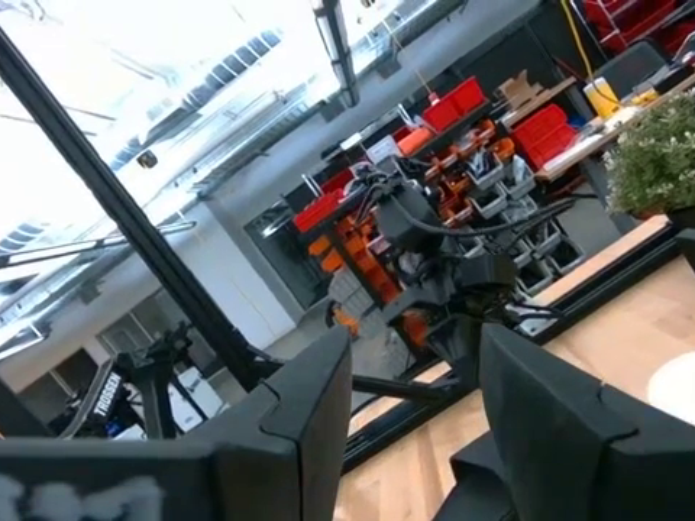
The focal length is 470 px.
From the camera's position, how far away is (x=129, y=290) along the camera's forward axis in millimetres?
4623

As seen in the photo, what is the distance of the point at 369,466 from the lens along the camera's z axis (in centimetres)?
71.9

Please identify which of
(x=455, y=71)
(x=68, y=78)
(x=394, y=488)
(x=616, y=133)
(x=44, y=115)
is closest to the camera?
(x=394, y=488)

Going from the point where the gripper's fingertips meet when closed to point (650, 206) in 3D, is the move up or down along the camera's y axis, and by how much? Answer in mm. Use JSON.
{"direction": "up", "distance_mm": 90}

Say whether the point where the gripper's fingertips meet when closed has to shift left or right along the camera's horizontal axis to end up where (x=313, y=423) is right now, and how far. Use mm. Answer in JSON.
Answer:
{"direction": "left", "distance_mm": 20}

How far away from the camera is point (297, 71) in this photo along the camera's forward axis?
183.69 inches

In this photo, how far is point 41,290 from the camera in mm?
4652

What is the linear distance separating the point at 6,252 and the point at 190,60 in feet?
7.373

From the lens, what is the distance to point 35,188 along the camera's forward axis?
405.0 centimetres

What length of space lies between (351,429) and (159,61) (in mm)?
3950

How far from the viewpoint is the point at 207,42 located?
3933 millimetres

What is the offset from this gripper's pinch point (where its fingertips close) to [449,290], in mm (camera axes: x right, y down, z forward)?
(97, 14, 402)

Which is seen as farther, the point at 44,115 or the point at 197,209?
the point at 197,209

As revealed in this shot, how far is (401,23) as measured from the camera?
460.9 cm

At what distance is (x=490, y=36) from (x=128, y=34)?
3.196 meters

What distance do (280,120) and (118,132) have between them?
1.518 metres

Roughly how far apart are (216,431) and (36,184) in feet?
15.702

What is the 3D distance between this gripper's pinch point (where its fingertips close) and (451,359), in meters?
0.419

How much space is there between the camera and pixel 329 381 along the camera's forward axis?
0.250ft

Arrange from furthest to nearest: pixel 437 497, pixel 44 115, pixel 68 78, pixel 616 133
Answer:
pixel 68 78
pixel 616 133
pixel 44 115
pixel 437 497

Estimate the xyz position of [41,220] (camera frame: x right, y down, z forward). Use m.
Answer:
(-2.728, -0.354, 4.273)

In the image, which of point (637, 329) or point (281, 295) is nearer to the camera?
point (637, 329)

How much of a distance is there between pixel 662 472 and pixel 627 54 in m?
3.298

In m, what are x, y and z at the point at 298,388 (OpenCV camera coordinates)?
(-0.007, 0.020, 0.072)

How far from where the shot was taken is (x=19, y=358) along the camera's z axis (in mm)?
4615

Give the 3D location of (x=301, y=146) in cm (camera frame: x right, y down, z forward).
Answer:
(-47.0, -118.6, 492.9)
